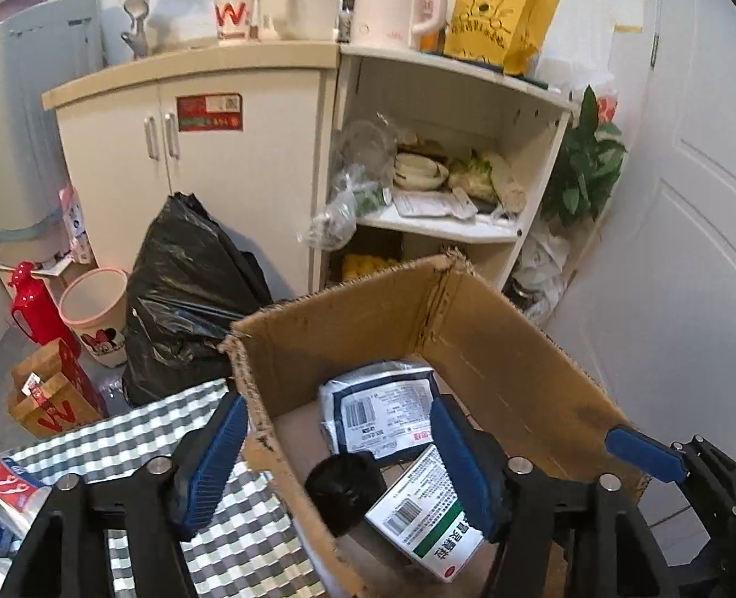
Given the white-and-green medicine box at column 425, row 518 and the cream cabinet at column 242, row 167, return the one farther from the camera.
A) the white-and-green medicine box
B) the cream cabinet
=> B)
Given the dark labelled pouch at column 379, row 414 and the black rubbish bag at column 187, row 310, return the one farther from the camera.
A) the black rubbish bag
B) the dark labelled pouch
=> A)
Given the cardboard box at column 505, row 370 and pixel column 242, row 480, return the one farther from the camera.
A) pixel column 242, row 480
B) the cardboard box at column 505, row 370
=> B)
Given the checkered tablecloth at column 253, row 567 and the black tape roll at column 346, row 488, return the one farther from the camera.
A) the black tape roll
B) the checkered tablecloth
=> A)
